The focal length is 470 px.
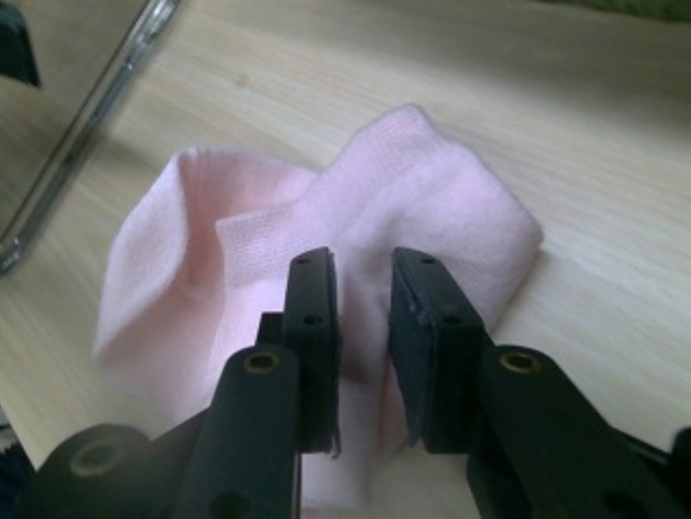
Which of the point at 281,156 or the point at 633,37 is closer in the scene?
the point at 633,37

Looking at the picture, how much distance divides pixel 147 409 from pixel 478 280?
104 mm

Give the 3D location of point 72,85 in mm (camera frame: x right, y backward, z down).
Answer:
(-127, -210, -81)

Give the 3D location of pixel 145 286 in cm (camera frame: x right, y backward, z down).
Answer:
(-4.6, -10.6, 0.6)

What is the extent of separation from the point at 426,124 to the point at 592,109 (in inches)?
1.58

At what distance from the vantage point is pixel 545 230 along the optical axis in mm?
106

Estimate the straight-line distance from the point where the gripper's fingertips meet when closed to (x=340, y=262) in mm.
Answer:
14

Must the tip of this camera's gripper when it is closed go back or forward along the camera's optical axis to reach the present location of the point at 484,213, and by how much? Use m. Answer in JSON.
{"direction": "back", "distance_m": 0.022}

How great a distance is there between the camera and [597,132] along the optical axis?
10.7 centimetres

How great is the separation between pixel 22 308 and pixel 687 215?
218 mm

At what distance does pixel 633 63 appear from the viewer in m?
0.108

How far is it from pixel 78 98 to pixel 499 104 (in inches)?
7.22

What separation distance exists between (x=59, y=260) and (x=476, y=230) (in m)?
0.165

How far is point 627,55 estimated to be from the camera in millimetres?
109

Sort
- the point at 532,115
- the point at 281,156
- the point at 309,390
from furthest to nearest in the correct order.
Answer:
the point at 281,156, the point at 532,115, the point at 309,390

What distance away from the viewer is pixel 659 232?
97mm

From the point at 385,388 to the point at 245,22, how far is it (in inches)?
5.63

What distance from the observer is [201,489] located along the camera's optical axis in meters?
0.045

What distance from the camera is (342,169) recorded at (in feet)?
0.347

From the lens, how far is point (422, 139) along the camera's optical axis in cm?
9.9

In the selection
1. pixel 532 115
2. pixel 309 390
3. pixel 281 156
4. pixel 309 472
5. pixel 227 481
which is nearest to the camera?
pixel 227 481

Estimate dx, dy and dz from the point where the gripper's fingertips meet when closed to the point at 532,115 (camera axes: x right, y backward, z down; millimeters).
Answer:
(42, -2, -41)

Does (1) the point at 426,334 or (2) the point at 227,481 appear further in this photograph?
(1) the point at 426,334

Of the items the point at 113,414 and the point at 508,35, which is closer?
the point at 508,35

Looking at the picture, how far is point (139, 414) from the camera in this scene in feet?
0.456

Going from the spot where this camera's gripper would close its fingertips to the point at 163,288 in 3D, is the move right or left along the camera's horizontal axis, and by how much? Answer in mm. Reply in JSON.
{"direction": "left", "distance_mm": 45}

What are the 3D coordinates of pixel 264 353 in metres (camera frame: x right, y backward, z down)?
(-0.011, -0.064, 0.013)
